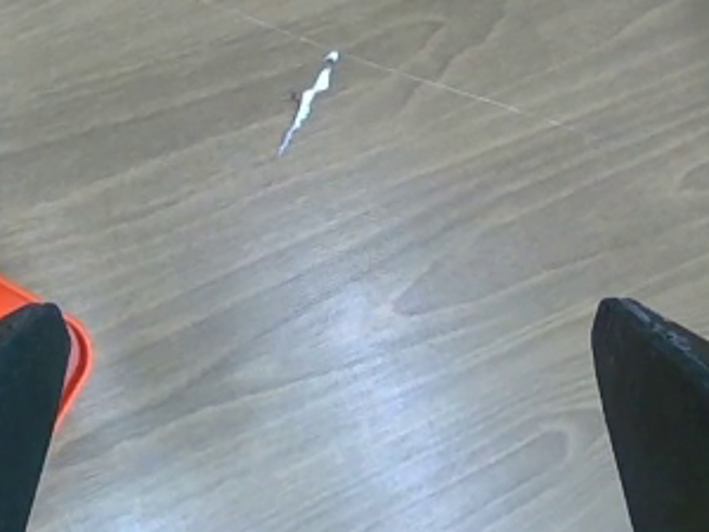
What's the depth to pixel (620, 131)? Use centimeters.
~40.2 cm
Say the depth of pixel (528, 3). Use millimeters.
~391 mm
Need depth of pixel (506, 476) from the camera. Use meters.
~0.365 m
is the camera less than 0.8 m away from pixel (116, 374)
yes
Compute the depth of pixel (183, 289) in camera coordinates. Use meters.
~0.326 m
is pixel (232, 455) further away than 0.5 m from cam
no
